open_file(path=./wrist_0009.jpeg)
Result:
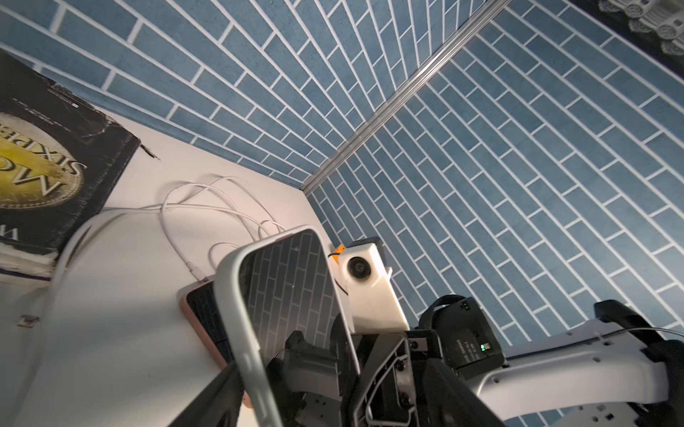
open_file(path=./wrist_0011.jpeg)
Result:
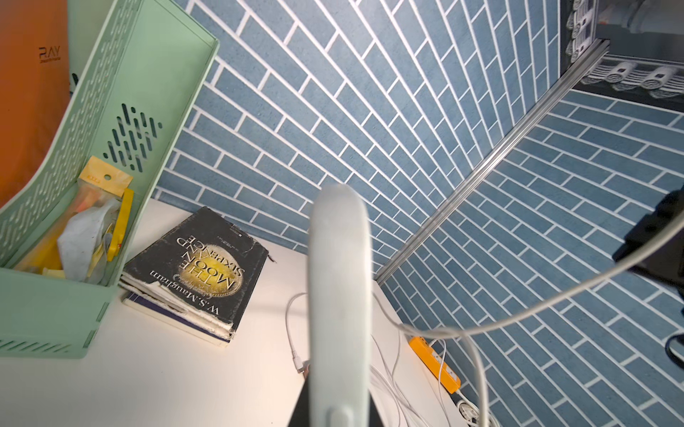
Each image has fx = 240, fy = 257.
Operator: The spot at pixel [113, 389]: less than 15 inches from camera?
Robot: Yes
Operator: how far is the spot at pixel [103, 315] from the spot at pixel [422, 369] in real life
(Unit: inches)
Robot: 26.8 inches
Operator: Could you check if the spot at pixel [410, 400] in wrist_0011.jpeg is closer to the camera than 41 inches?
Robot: Yes
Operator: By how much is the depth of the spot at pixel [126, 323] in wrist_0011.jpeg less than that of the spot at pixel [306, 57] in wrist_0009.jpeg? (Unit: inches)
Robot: 8.3 inches
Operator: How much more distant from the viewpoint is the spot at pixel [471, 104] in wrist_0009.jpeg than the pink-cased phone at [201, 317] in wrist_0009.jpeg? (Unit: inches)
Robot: 15.0 inches
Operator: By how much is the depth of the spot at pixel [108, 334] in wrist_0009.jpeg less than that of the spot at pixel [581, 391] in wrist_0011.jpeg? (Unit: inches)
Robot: 12.6 inches
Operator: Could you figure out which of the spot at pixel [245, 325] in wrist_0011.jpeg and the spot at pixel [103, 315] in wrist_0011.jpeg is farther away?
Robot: The spot at pixel [245, 325] in wrist_0011.jpeg
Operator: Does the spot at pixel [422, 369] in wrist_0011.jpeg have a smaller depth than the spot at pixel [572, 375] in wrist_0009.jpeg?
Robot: No
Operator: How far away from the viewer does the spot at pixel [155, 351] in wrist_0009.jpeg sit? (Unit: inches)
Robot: 9.0 inches
